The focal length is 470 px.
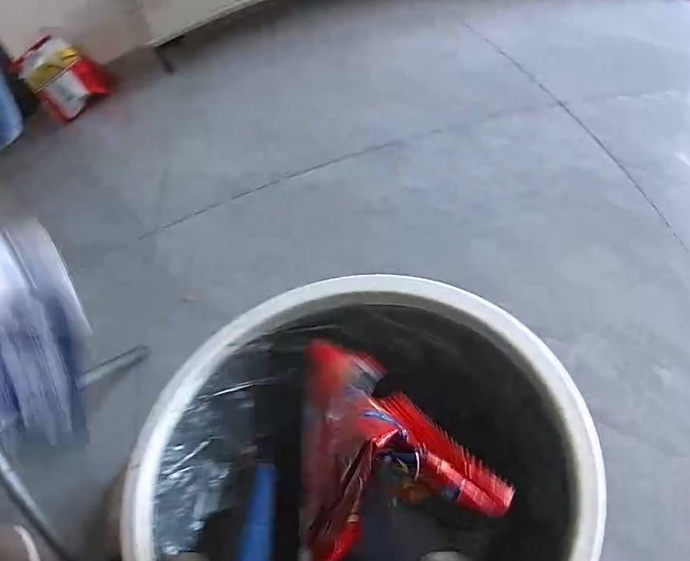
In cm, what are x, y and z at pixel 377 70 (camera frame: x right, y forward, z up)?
(7.7, 95.5, 46.5)

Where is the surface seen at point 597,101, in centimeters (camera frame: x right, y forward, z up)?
(46.5, 73.0, 34.7)

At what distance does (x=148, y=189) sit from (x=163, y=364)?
0.466 meters

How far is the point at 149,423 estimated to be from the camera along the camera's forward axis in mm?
242

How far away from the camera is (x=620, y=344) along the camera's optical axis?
45.0 centimetres

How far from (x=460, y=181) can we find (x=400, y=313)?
47.1cm

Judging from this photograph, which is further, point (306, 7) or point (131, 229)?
point (306, 7)

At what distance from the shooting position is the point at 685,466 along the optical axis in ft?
1.140

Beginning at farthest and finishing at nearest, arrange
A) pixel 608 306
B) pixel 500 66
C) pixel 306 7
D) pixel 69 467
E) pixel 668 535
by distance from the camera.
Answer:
pixel 306 7 → pixel 500 66 → pixel 69 467 → pixel 608 306 → pixel 668 535

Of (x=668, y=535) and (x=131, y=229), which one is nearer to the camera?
(x=668, y=535)

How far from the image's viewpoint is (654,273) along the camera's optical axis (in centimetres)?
49.4

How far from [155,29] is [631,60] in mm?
1329

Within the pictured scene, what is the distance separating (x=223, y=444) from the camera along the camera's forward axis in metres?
0.271

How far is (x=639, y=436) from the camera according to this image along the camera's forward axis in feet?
1.255

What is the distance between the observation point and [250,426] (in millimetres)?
283

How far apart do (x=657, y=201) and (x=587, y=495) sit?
0.572 metres

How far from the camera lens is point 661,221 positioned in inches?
21.20
